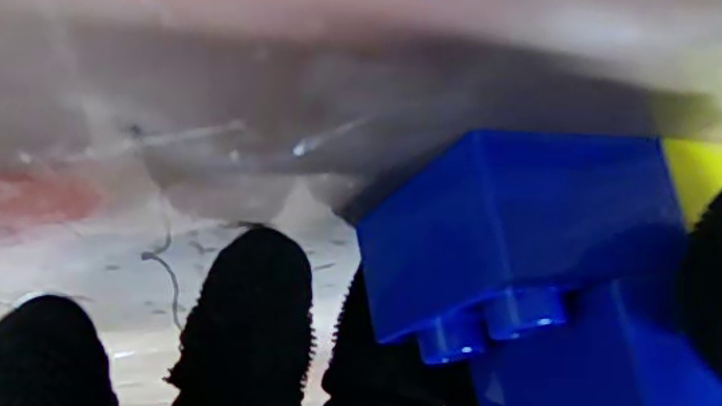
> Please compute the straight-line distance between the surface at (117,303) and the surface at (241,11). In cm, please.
8 cm.
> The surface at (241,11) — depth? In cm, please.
6 cm.
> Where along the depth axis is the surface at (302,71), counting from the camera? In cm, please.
7 cm.
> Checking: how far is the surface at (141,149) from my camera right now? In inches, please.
3 in.
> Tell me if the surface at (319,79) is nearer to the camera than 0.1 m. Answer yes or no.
Yes.
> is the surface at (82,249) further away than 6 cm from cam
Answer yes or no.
Yes.
